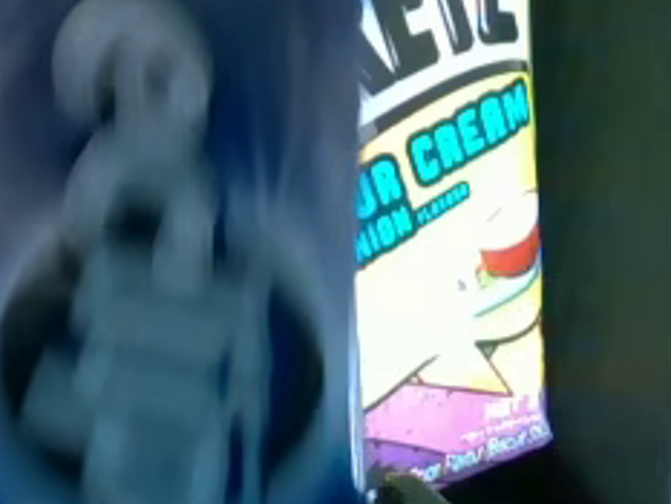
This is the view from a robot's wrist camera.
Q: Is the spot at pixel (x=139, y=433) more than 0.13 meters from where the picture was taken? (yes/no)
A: no
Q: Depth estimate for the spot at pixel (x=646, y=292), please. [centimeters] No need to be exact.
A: 17 centimeters
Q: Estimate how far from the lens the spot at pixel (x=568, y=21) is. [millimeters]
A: 178 millimeters
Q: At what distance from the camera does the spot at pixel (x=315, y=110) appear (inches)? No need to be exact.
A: 3 inches
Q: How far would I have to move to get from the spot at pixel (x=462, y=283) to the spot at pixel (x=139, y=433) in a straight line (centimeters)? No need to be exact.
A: 10 centimeters
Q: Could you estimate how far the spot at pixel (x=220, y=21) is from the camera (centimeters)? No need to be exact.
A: 7 centimeters
